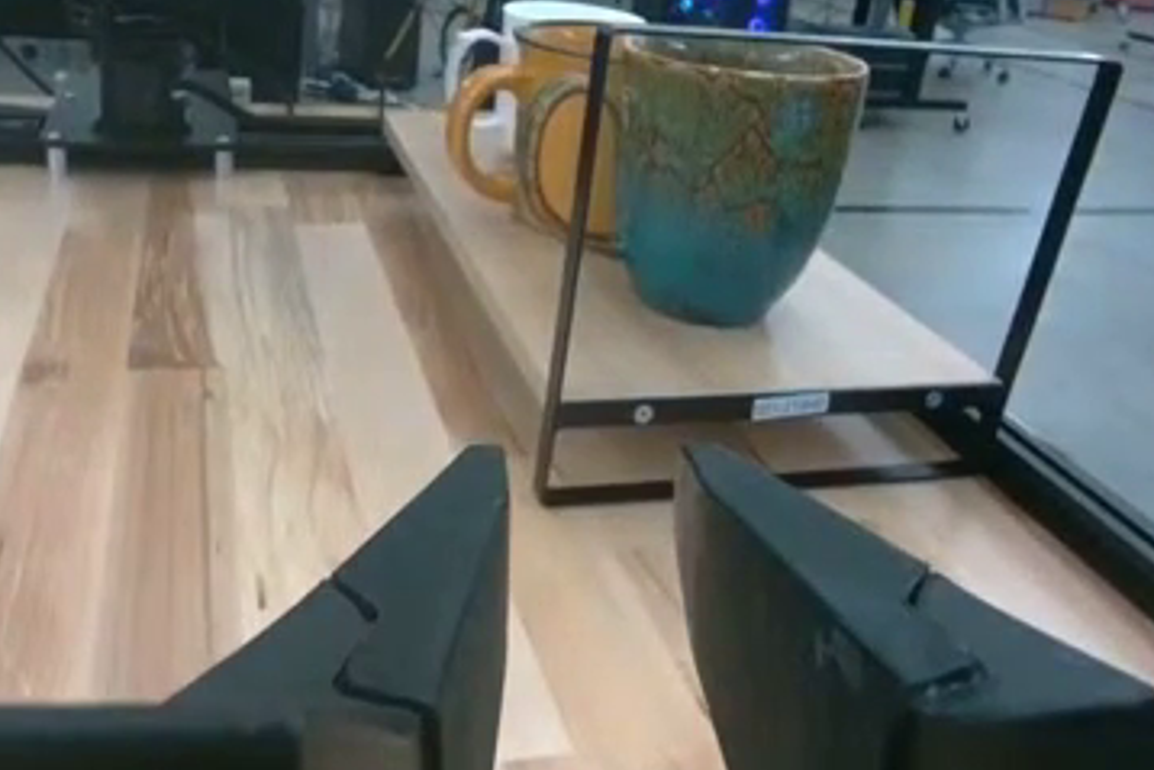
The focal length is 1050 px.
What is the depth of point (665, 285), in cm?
45.7
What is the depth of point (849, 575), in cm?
7.4
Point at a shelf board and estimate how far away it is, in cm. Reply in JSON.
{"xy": [842, 343], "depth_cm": 45.9}
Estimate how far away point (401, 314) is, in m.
0.55
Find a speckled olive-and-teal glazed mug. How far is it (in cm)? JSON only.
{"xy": [733, 104], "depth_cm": 40.4}
